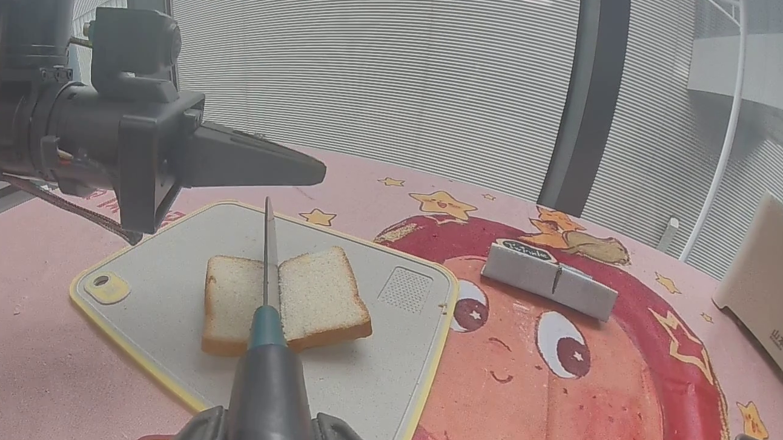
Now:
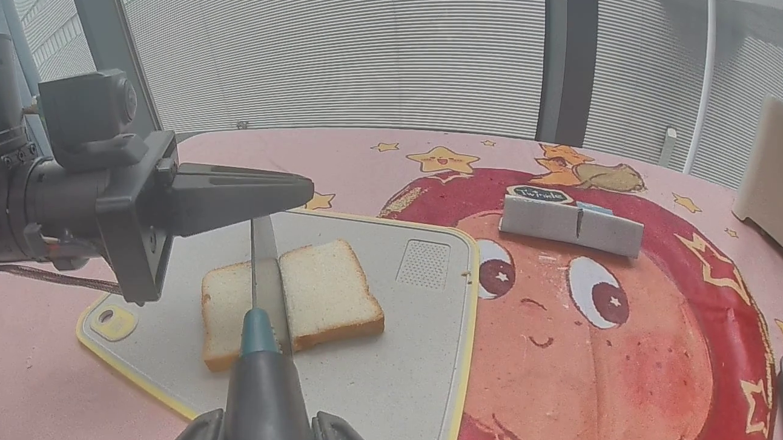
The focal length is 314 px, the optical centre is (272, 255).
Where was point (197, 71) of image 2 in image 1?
[228, 74]
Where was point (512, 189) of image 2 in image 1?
[501, 240]
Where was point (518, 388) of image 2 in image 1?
[472, 413]
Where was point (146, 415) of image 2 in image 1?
[126, 378]
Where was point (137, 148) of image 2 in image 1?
moved
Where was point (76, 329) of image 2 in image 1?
[69, 287]
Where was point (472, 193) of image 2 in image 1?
[463, 238]
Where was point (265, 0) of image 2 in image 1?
[307, 22]
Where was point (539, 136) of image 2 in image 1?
[540, 201]
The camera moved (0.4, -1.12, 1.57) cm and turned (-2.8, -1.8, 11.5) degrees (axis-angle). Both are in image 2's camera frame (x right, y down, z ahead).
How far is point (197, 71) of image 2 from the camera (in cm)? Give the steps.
Match in image 1: (228, 74)
Lens distortion: too large to triangulate
Depth by eye ~ 104.3 cm
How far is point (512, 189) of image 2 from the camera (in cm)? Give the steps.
Match in image 1: (501, 240)
Lens distortion: too large to triangulate
Depth by eye ~ 25.7 cm
